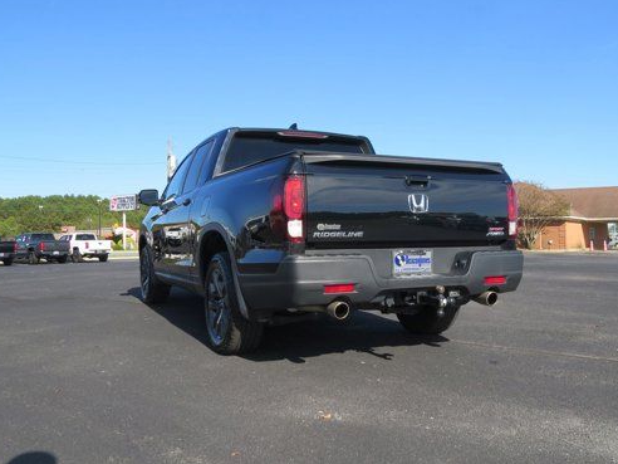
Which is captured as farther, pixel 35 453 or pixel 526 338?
pixel 526 338

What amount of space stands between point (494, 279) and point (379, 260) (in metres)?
1.14

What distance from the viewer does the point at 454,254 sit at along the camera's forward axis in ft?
15.7

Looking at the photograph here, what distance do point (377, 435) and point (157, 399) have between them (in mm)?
1587

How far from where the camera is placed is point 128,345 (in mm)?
5784

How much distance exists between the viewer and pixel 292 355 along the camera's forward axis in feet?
17.3

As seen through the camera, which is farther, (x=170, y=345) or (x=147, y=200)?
(x=147, y=200)

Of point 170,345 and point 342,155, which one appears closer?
point 342,155

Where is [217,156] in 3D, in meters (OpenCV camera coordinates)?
(-0.94, -0.78, 6.08)

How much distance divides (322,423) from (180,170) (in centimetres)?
486

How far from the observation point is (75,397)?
4092 mm

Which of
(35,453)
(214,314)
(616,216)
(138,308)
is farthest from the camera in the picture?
(616,216)

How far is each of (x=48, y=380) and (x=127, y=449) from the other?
1.74m

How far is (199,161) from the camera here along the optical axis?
675 cm

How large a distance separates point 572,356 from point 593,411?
1574 millimetres

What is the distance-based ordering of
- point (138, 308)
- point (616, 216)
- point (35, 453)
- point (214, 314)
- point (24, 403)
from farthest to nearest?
1. point (616, 216)
2. point (138, 308)
3. point (214, 314)
4. point (24, 403)
5. point (35, 453)

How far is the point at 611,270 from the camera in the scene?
1583cm

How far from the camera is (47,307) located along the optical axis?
345 inches

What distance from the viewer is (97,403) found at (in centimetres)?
397

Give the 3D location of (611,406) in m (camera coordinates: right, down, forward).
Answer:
(1.97, 1.14, 3.77)

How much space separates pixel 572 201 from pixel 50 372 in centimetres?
5573

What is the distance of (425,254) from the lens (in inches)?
182

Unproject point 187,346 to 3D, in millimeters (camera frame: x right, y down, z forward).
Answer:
(-1169, 1104, 5689)
